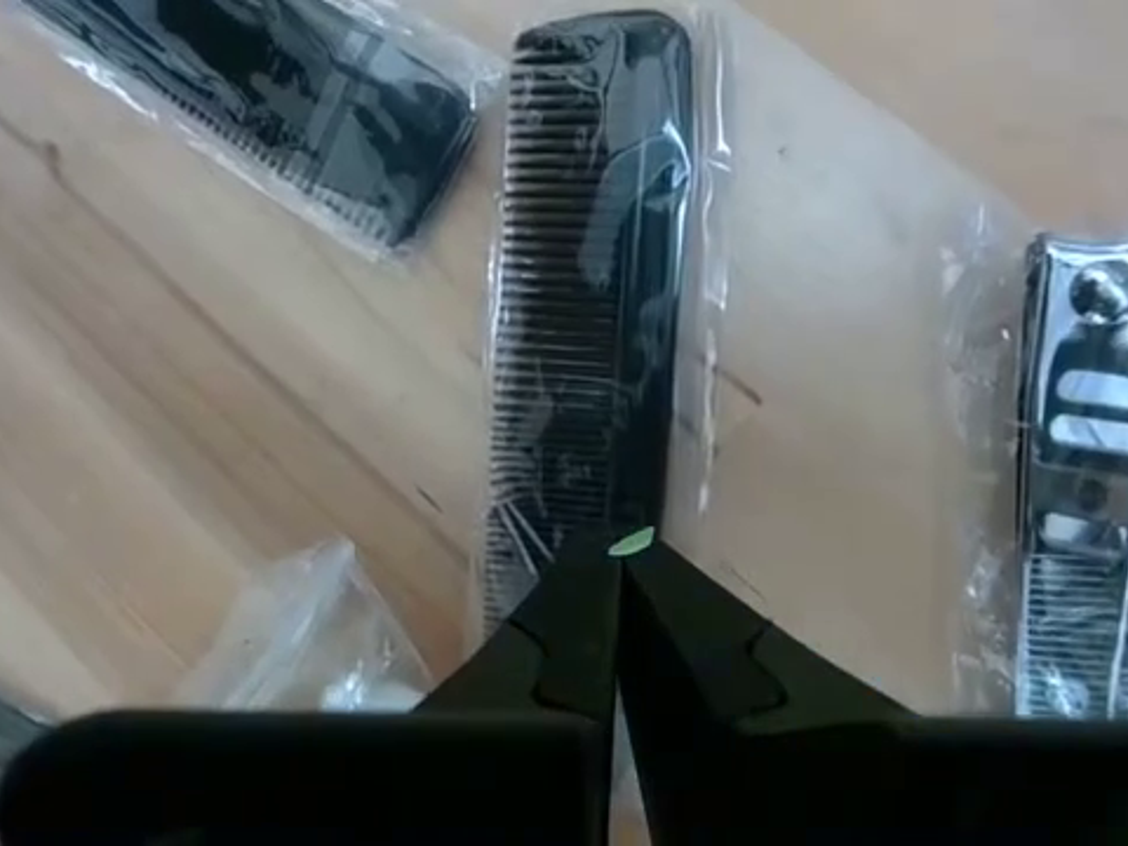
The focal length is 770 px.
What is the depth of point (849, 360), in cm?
11.5
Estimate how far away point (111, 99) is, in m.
0.147
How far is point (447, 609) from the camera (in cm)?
13.5
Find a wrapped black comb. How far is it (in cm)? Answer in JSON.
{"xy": [591, 306], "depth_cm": 12.3}
